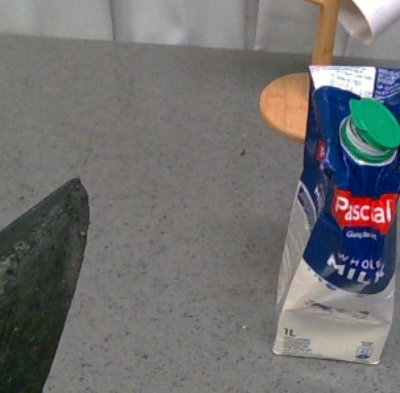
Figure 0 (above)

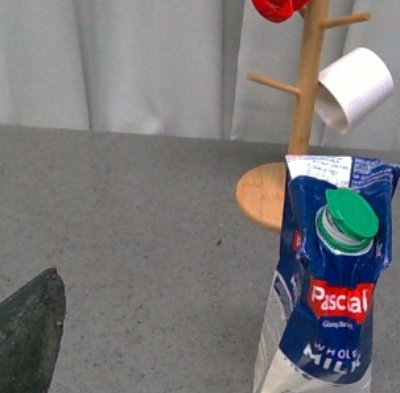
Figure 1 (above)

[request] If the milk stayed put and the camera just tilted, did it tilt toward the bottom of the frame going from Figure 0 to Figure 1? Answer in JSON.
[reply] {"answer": "no"}
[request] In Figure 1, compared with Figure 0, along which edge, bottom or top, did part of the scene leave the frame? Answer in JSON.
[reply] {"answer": "bottom"}
